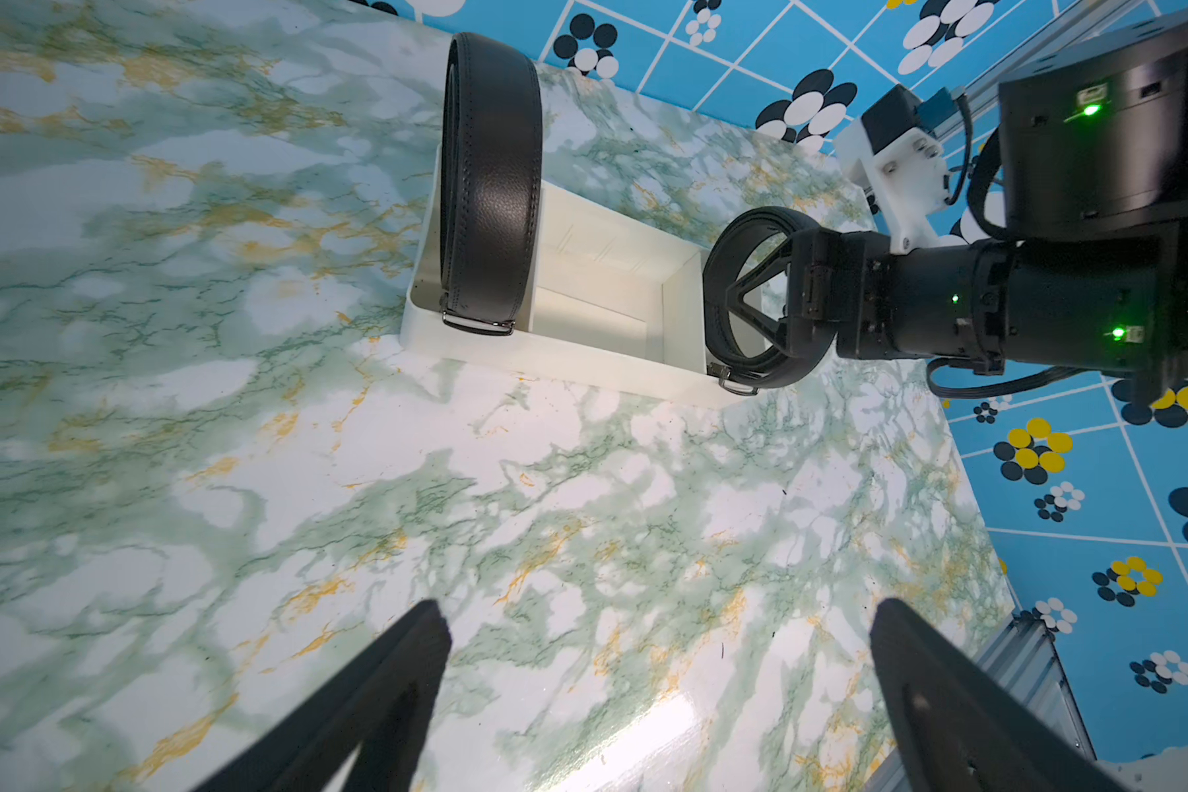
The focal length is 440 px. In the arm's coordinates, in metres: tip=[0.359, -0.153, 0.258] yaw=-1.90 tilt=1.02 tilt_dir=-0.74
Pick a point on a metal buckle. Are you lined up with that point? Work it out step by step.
Metal buckle: at (473, 325)
Spot straight below the gripper: (443, 600)
Gap right in the image ≈ -0.023 m (measured parallel to the ground, though from here the point appears right of the landing spot)
Gap up in the image ≈ 0.139 m
Image right, in the arm's axes = (cos(yaw), sin(yaw)) = (cos(-1.90), sin(-1.90)) = (-0.323, -0.946)
Image up, in the arm's axes = (-sin(yaw), cos(yaw)) = (0.946, -0.323)
Move = gap right * image right + gap up * image up = -0.023 * (-0.323, -0.946) + 0.139 * (0.946, -0.323) = (0.139, -0.023) m
Target = tip + move = (0.359, -0.153) + (0.139, -0.023) = (0.498, -0.176) m
Distance to move = sqrt(0.139^2 + (-0.023)^2) = 0.141 m
Lined up (within 0.02 m)? 0.141 >= 0.02, so no
